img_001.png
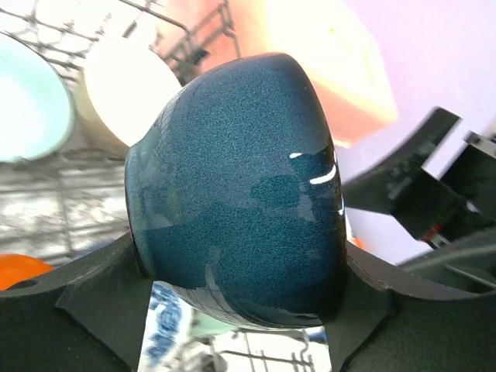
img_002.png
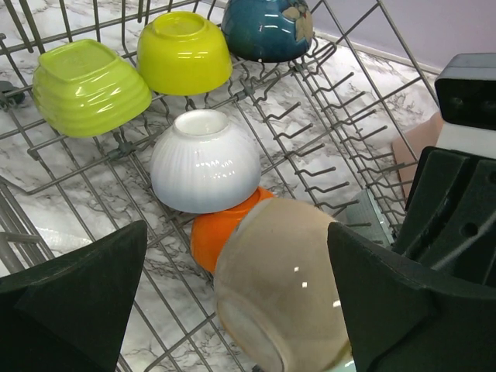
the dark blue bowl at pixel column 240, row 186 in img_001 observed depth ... 8.6 centimetres.
